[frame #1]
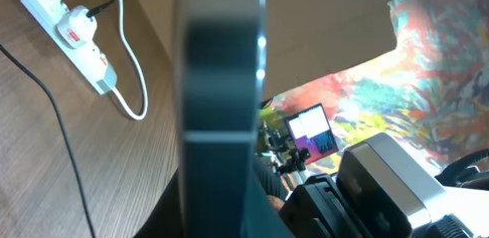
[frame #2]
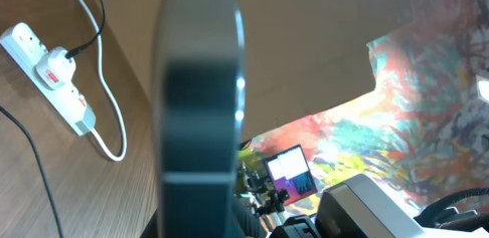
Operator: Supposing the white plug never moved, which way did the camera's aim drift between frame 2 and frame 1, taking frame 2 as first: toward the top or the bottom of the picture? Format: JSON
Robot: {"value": "the bottom"}
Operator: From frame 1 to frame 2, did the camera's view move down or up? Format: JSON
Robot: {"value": "up"}
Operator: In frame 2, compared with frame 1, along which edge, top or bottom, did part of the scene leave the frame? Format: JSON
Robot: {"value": "bottom"}
